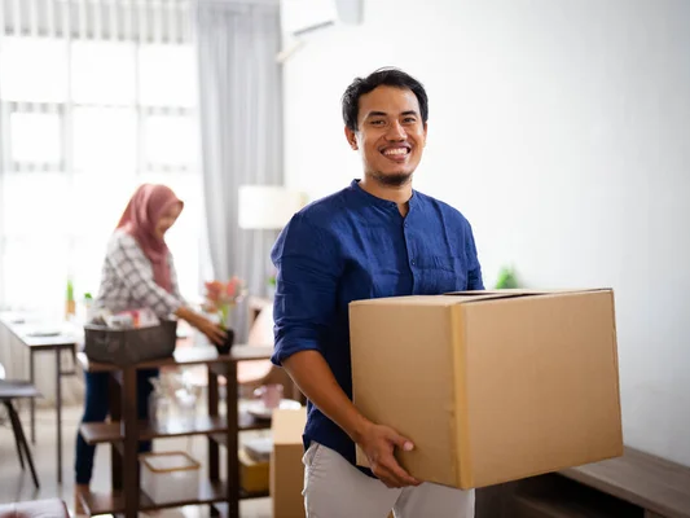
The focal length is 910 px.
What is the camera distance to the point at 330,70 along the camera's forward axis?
18.1ft

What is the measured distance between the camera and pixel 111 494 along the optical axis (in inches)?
138

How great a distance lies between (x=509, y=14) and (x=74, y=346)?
245cm

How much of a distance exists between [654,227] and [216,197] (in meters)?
4.00

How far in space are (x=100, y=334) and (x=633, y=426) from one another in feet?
6.12

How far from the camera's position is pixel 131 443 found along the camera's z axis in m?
3.29

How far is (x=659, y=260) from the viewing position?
2.78 m

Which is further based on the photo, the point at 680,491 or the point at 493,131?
the point at 493,131

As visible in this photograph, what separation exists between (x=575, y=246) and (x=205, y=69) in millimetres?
3791

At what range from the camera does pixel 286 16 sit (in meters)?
5.46

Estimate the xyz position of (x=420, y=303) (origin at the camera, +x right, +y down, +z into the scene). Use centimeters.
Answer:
(12, 7, 144)

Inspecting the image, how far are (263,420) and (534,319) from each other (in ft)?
7.45

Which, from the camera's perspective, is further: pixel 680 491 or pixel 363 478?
pixel 680 491

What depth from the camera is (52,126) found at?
5.96 m

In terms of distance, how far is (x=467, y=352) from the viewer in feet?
4.56

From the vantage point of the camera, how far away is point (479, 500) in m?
3.09

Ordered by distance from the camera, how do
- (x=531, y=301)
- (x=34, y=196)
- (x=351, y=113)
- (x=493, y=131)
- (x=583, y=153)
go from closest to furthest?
(x=531, y=301) → (x=351, y=113) → (x=583, y=153) → (x=493, y=131) → (x=34, y=196)

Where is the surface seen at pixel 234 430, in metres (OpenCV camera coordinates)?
(-0.42, 0.66, 3.47)

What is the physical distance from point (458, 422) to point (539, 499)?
5.40ft

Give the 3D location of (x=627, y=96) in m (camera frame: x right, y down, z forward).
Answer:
(0.90, -0.52, 2.90)

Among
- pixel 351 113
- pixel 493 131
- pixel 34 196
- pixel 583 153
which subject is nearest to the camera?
pixel 351 113

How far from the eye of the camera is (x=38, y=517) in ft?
8.10

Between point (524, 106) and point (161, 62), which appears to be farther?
point (161, 62)
